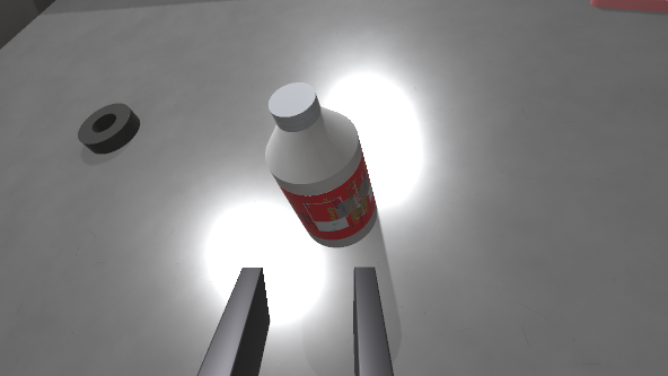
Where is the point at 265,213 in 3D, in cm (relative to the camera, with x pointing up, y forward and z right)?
(-2.5, 35.4, -6.5)

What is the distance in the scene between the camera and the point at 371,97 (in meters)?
0.411

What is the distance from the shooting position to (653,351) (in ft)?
0.738

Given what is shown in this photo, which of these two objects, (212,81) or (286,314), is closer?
(286,314)

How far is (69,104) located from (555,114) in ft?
2.060

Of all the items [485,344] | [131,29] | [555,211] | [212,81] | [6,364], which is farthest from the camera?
[131,29]

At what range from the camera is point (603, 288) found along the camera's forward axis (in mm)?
251

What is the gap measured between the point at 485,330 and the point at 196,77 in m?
0.464

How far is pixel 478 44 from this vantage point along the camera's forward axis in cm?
42.1

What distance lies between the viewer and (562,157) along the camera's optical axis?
315mm

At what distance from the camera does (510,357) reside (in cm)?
24.1

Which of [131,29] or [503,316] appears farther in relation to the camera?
[131,29]

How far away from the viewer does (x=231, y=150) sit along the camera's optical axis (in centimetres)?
41.4

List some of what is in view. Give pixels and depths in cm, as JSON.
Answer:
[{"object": "bottle", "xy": [321, 167], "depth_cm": 23.6}]

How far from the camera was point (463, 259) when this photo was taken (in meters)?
0.286

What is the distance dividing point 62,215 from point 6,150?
0.194 m

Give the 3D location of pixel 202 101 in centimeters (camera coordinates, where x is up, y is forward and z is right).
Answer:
(11.1, 47.9, -16.8)

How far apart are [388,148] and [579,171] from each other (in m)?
0.164
